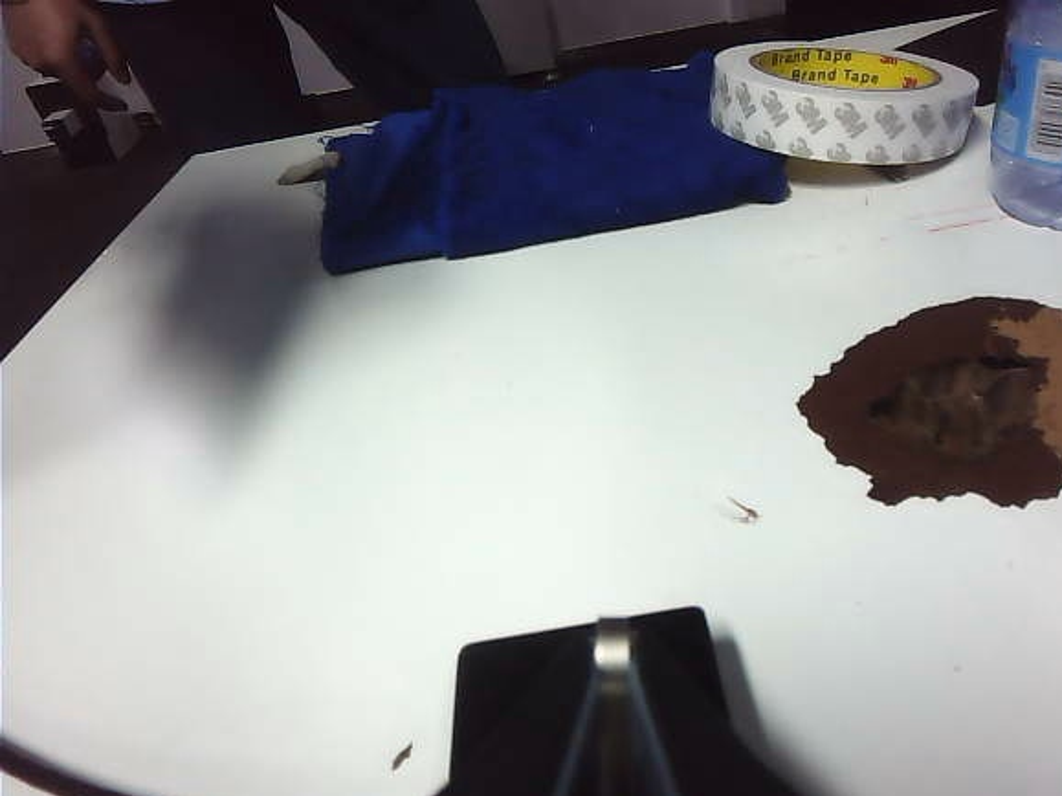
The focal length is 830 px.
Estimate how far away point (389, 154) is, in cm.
47.0
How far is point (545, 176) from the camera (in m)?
0.375
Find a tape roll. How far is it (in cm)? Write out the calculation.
Location: (844, 101)
Edge pixels: (710, 91), (971, 118)
Apparent span = √((971 - 710)² + (118 - 91)²) = 262 px
Real span ≈ 11.1 cm
Depth = focal length × real span / apparent span = 830 × 11.1 / 262 = 35.2 cm
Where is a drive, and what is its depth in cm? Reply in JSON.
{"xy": [615, 646], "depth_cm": 9.7}
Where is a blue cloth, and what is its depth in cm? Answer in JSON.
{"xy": [553, 154], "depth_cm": 39.2}
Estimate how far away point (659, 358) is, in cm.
27.8
